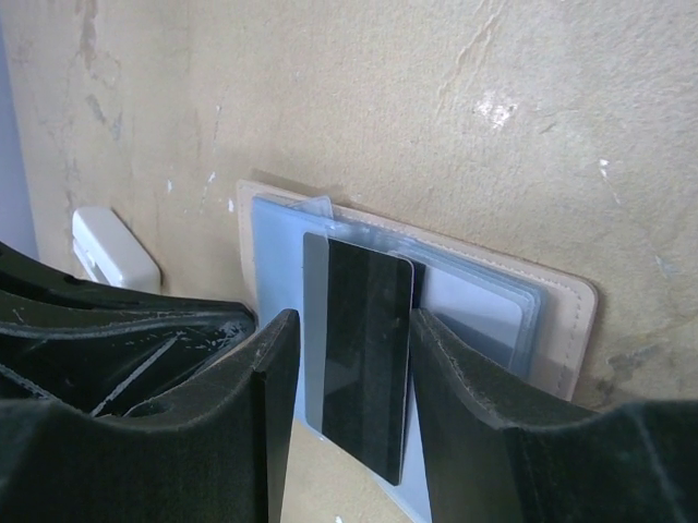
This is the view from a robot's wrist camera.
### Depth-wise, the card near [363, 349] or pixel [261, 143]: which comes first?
The card near [363, 349]

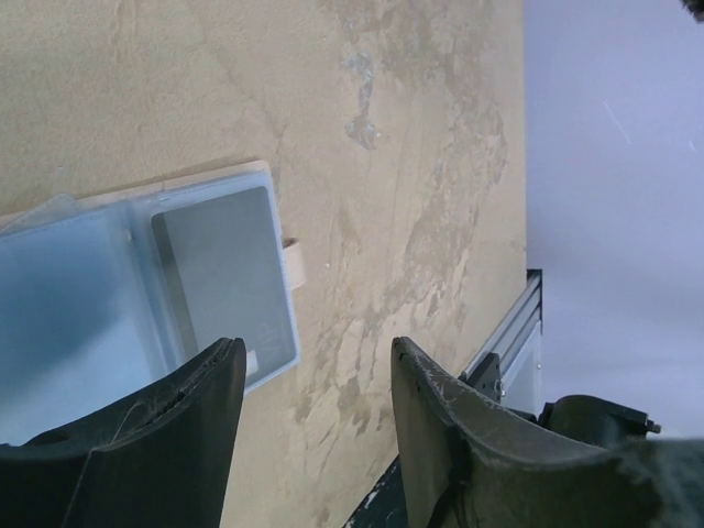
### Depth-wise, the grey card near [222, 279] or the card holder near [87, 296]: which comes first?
The card holder

